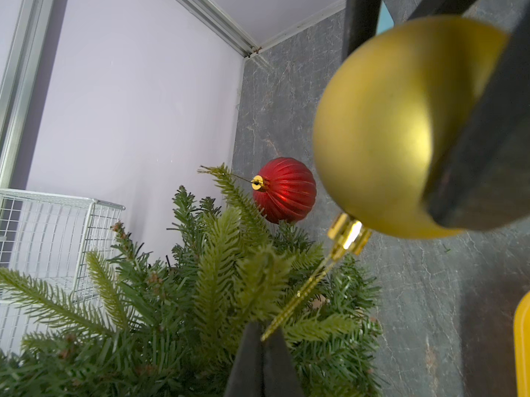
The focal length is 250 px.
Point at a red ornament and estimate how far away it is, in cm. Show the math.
Position in the image: (285, 184)
Edge pixels: (280, 157), (287, 220)
Span in the image = √((287 − 280)² + (220 − 157)²) = 63 px
Real span ≈ 5.1 cm
Depth = focal length × real span ÷ span in the image = 250 × 5.1 ÷ 63 = 20.2 cm
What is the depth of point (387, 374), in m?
0.325
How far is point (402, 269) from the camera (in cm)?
33.5
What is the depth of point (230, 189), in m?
0.181
